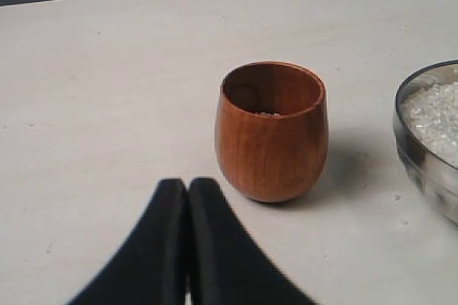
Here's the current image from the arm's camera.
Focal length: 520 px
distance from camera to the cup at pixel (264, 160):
0.325 m
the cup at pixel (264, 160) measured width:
0.070 m
